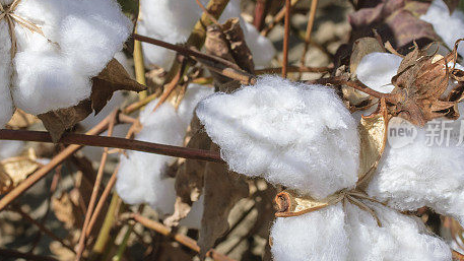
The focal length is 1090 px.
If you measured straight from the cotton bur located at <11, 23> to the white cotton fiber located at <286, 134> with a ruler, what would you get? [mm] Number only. 103
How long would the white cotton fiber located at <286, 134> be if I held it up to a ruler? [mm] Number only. 59
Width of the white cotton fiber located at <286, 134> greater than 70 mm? No
